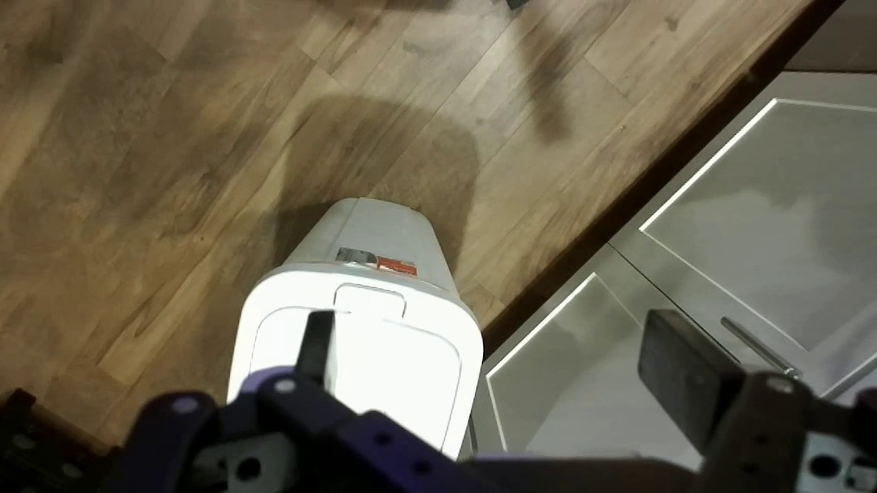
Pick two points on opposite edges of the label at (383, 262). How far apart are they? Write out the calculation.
Actual size ≈ 11.2 cm
Endpoints: (337, 253), (416, 269)
Size in pixels = √((416 - 337)² + (269 - 253)²) = 81 px
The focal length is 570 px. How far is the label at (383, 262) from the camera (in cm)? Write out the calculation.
Distance = focal length · actual size / size in pixels = 570 · 11.2 / 81 = 78.8 cm
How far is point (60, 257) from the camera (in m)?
1.321
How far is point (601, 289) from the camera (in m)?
1.031
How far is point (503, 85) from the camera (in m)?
1.152
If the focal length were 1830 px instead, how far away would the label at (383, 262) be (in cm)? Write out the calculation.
Distance = focal length · actual size / size in pixels = 1830 · 11.2 / 81 = 253.0 cm
